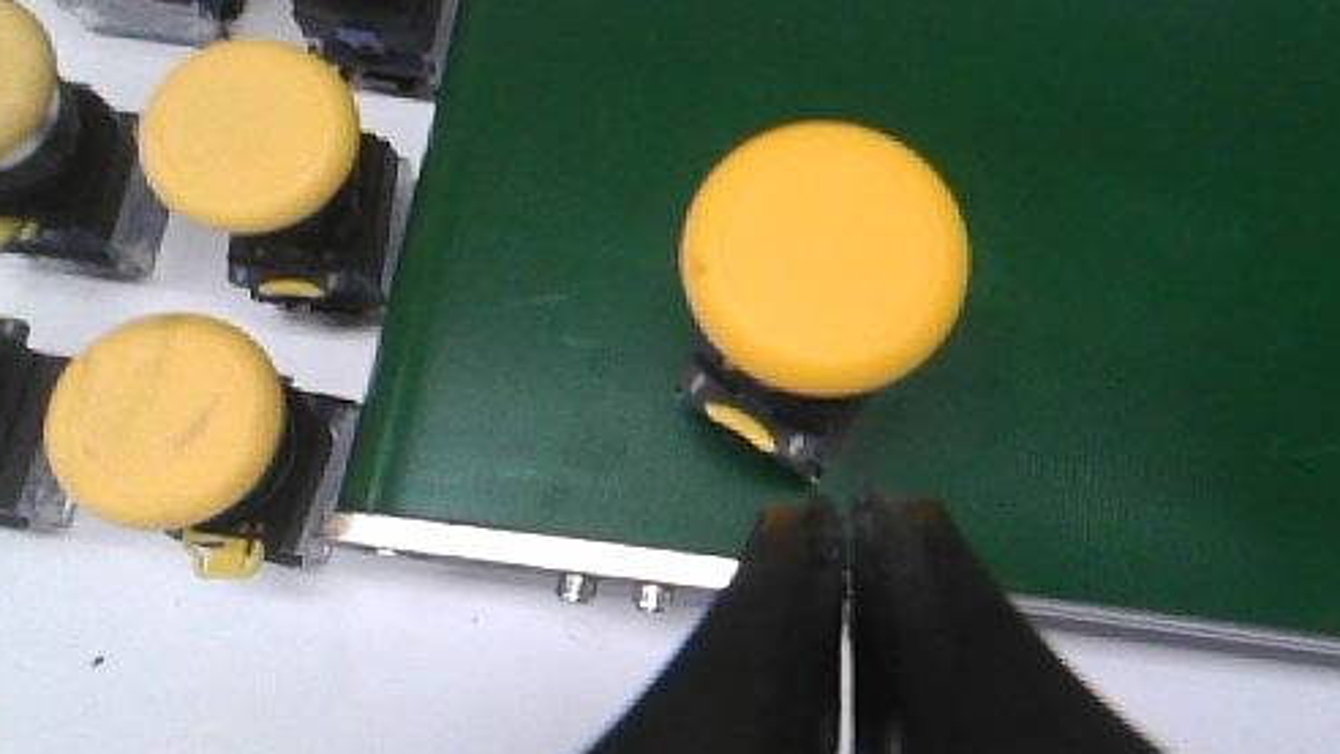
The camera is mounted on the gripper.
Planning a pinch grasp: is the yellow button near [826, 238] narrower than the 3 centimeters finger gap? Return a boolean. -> false
